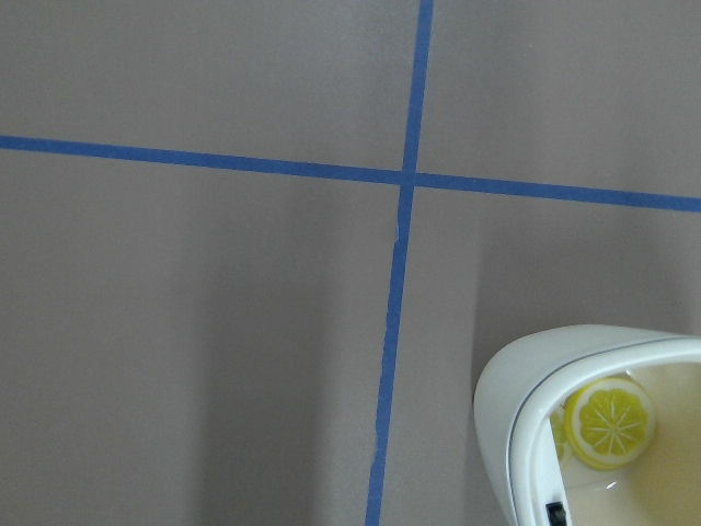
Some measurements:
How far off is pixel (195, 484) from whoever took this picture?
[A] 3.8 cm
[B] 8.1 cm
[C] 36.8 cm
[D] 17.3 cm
C
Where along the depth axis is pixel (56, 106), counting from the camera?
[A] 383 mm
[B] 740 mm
A
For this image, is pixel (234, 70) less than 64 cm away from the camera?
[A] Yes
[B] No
A
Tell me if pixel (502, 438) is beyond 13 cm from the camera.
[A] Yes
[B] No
A
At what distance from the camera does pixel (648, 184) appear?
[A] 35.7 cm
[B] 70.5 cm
A
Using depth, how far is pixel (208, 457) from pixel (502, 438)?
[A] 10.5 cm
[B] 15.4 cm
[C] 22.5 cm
C
